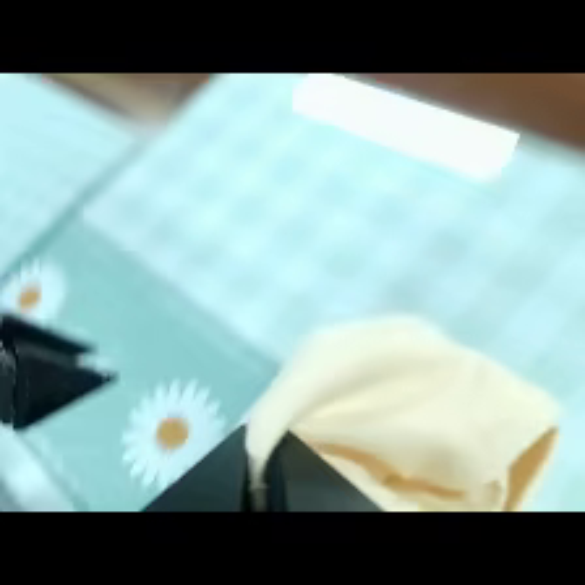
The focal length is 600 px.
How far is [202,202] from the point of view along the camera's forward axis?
0.747m

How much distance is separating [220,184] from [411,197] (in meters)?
0.240

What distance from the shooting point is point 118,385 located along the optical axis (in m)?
0.681

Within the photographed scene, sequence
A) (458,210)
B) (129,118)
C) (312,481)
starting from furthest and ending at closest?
(129,118) → (458,210) → (312,481)

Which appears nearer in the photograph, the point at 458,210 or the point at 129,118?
the point at 458,210

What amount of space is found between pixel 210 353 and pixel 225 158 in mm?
268

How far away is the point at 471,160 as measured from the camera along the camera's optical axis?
626mm

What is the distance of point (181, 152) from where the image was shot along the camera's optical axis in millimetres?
798

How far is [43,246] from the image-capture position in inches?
32.60

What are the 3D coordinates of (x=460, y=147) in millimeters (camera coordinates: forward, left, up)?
(637, -220, 189)

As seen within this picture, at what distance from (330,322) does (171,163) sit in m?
0.340

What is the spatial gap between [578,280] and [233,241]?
14.17 inches

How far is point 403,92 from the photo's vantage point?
0.697 meters

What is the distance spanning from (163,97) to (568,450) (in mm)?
686

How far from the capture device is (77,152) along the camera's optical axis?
34.79 inches

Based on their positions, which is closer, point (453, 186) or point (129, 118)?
point (453, 186)

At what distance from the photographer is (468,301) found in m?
0.568

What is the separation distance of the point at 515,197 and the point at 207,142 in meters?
0.390

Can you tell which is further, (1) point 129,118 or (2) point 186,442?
(1) point 129,118

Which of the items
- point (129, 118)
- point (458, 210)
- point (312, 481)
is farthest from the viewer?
point (129, 118)

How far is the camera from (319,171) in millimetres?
696

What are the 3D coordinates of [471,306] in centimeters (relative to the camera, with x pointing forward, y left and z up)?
(56.5, -20.5, 1.7)

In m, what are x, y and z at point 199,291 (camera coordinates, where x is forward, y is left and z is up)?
(0.693, 0.063, 0.039)
